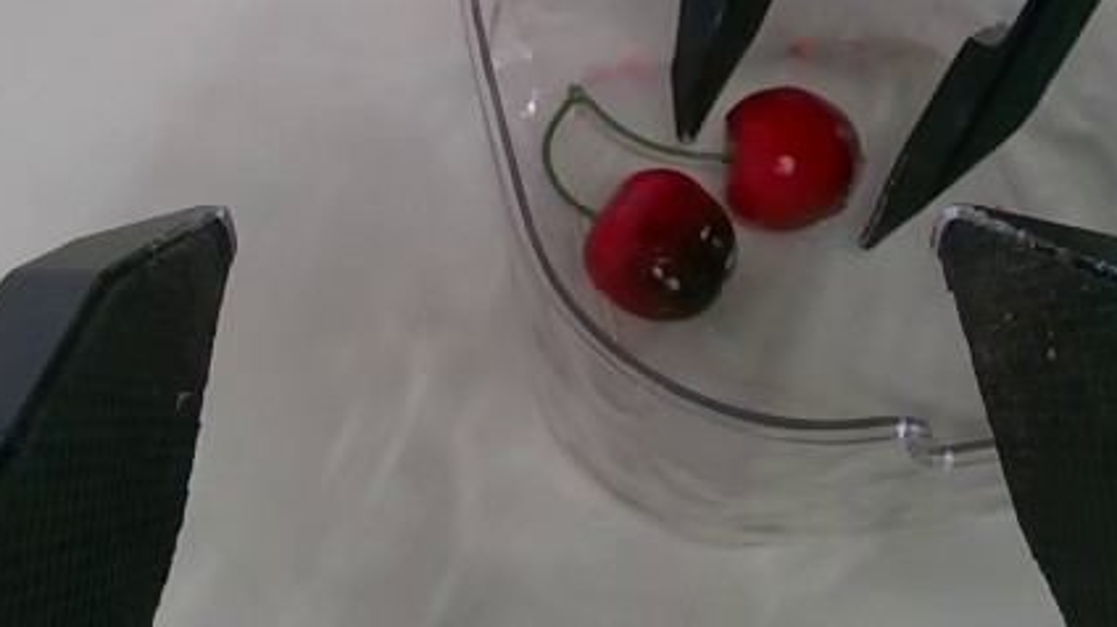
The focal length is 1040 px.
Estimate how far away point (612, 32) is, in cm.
26.2
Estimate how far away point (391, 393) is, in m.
0.212
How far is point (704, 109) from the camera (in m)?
0.229
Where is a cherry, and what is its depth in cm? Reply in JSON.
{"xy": [796, 162], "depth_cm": 21.3}
